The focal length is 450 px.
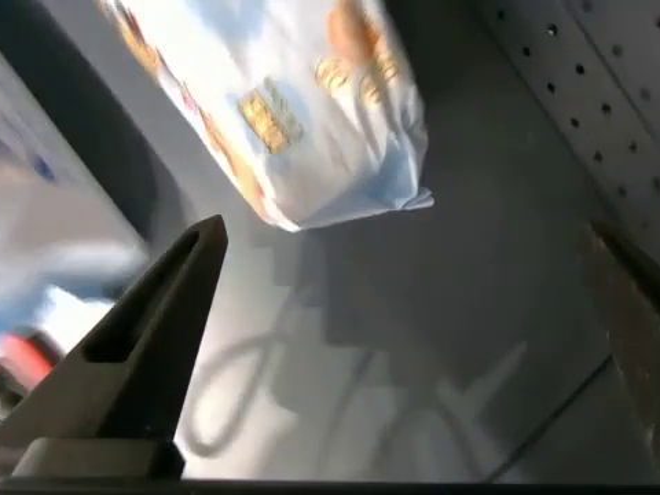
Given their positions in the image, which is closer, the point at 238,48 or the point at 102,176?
the point at 238,48

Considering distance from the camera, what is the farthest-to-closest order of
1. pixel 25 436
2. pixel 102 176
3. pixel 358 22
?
1. pixel 102 176
2. pixel 358 22
3. pixel 25 436

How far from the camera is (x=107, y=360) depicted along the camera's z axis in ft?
0.288

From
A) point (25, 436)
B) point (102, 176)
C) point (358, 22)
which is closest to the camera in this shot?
point (25, 436)

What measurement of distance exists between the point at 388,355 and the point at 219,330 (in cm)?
9.0

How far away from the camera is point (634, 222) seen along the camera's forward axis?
252 millimetres

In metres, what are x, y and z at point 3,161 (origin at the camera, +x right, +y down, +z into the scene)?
(-0.103, -0.027, 0.153)

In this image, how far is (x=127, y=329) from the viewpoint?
9.2 cm

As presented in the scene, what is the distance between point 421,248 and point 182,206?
0.128m

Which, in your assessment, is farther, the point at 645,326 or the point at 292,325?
the point at 292,325

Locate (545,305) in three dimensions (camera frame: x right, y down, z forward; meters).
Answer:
(0.127, 0.035, 0.264)

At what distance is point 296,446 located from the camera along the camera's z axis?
24.2 cm

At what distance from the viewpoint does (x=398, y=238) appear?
25.2 cm

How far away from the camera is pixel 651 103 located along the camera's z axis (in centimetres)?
19.8

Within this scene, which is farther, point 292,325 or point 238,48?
point 292,325

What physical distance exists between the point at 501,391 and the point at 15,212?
0.243 metres

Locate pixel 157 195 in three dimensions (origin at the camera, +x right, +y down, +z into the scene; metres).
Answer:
(-0.086, -0.026, 0.236)

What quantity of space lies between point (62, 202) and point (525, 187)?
22.8 centimetres

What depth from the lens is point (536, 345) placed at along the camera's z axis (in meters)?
0.263

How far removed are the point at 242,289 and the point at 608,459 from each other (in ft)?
0.783

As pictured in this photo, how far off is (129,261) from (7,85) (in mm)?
82

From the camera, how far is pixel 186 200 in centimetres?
23.7

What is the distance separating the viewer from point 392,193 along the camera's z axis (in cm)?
16.6
